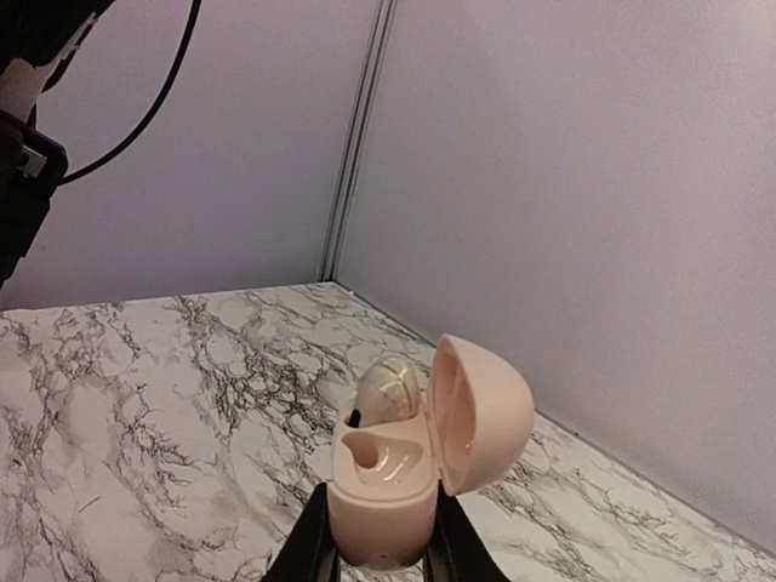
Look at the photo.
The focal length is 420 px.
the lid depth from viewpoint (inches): 3
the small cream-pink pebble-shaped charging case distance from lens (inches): 3
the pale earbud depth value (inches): 3
